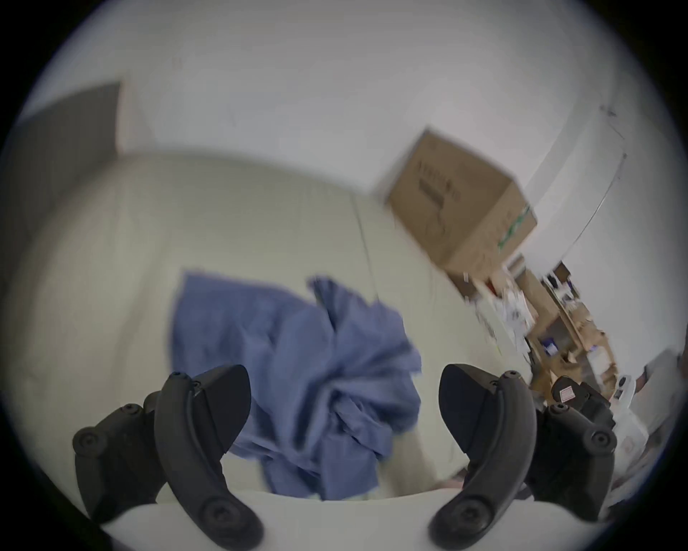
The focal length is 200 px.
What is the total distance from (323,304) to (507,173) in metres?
0.797

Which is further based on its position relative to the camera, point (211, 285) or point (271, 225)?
point (271, 225)

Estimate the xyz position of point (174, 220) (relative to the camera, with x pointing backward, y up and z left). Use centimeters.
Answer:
(-36.9, 13.4, 40.9)

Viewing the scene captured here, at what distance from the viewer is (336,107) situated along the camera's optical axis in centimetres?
71.1

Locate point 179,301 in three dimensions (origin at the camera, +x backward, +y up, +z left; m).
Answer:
(-0.269, -0.042, 0.276)

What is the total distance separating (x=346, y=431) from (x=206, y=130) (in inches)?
43.92

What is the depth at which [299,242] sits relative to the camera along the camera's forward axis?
51.9cm

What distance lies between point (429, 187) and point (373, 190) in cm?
34.5

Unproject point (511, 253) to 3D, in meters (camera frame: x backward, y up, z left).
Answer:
(-0.887, 0.130, -0.934)

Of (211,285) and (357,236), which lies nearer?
(211,285)

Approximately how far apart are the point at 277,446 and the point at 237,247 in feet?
1.272

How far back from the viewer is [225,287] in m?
0.327

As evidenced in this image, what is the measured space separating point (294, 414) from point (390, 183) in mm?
1198

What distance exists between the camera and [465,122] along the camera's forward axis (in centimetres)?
85.1

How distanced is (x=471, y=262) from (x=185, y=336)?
1028mm

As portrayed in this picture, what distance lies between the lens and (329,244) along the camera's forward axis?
0.573 metres

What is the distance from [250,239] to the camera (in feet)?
1.468

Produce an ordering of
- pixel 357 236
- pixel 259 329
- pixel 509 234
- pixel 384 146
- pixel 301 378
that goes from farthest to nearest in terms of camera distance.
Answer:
1. pixel 384 146
2. pixel 509 234
3. pixel 357 236
4. pixel 259 329
5. pixel 301 378

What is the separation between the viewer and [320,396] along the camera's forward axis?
261 mm

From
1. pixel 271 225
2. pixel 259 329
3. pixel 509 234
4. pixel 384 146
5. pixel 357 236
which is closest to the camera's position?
pixel 259 329

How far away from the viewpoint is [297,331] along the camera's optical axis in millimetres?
324

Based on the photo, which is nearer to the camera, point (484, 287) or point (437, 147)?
point (437, 147)

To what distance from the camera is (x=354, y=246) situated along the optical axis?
625mm
